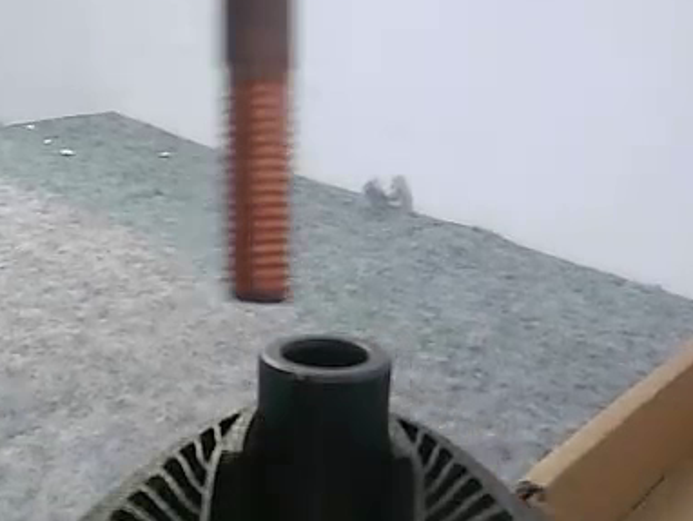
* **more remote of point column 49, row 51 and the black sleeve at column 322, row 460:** point column 49, row 51
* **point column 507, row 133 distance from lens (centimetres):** 45.7
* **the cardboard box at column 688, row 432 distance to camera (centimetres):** 25.8
